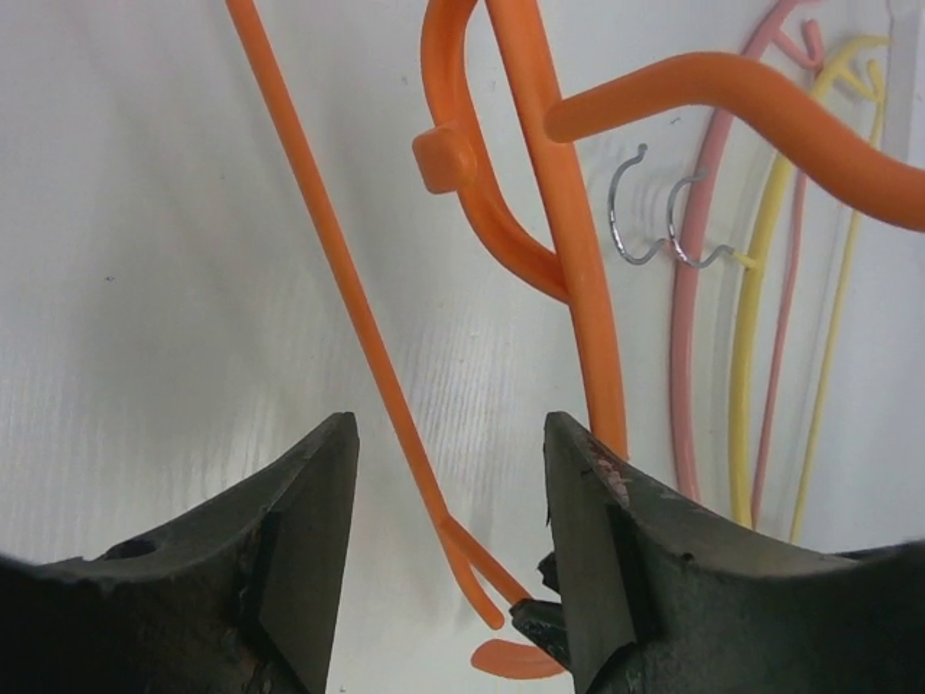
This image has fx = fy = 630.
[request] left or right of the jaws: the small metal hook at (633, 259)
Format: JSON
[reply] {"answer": "right"}
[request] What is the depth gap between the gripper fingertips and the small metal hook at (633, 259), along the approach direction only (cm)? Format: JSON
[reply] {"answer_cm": 15.4}
